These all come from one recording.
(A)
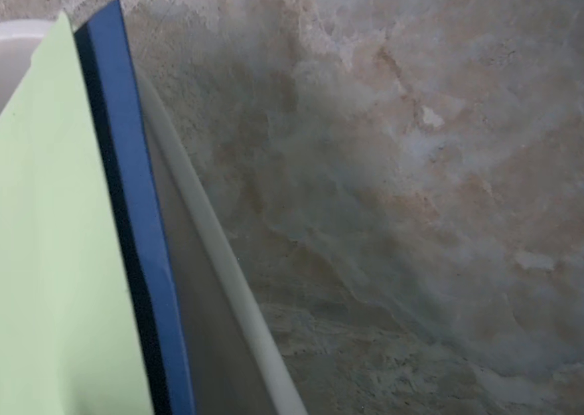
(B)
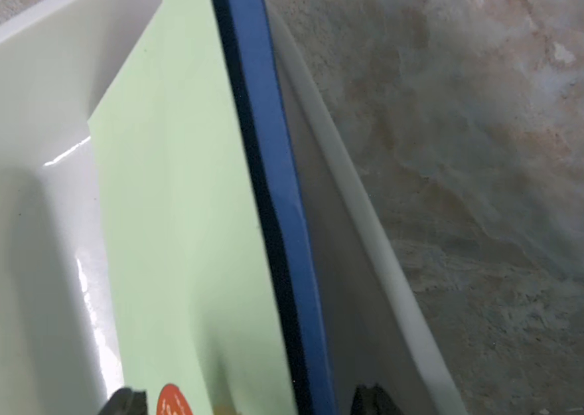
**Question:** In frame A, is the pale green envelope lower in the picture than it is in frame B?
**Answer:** yes

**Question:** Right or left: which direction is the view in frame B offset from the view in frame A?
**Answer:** left

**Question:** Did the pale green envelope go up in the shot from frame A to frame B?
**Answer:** yes

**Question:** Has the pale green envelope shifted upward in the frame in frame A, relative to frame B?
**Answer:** no

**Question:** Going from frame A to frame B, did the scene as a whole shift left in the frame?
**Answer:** no

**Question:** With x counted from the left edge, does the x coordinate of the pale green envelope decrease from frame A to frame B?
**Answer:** no

